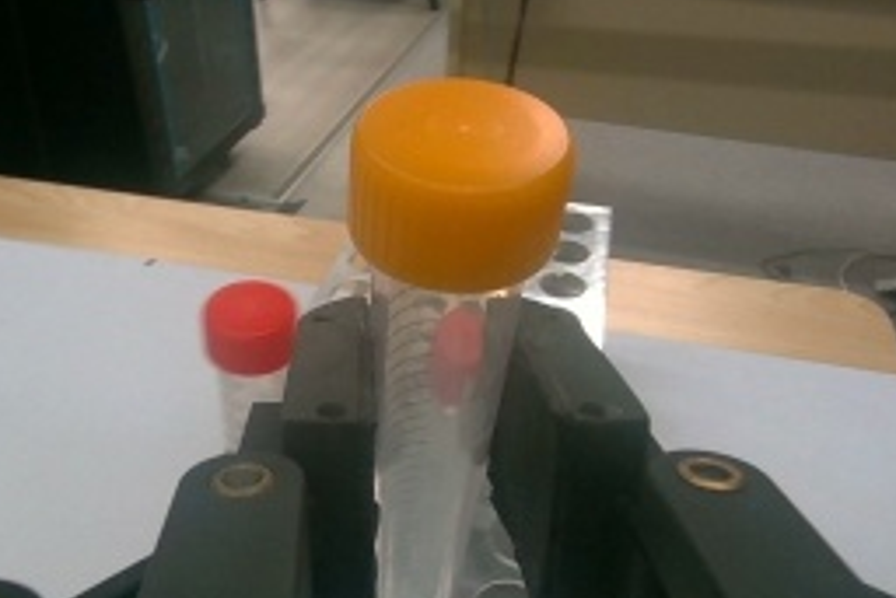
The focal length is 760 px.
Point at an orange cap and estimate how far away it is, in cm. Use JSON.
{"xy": [463, 148], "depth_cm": 6.5}
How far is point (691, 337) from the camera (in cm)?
40.8
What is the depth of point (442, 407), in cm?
8.3
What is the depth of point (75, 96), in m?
1.454
